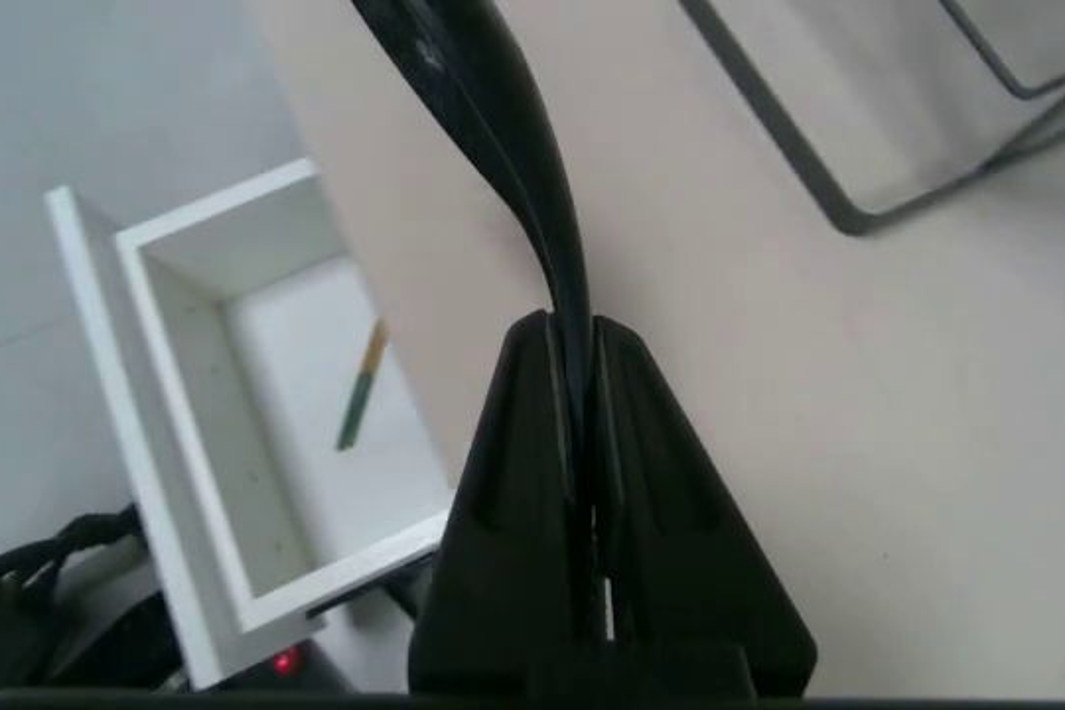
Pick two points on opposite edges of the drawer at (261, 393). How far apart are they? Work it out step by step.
True span: about 33.7 cm
Edge pixels: (201, 200), (326, 601)
Span in the image = sqrt((326 - 201)^2 + (601 - 200)^2) = 420 px
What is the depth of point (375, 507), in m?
0.604
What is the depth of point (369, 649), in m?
0.700
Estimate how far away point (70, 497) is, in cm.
100.1
